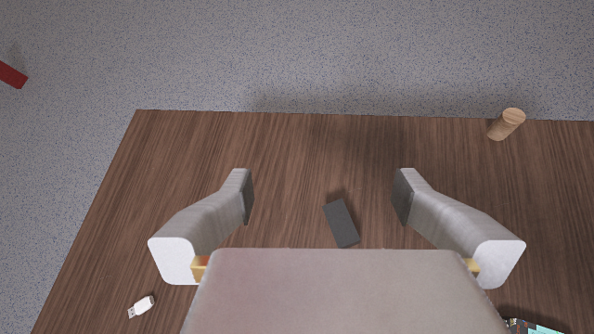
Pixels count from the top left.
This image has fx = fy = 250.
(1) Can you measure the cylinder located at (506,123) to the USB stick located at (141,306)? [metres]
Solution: 0.514 metres
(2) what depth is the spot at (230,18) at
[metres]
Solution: 1.727 metres
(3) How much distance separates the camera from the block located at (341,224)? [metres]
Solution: 0.299 metres
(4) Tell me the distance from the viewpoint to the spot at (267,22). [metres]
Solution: 1.628 metres
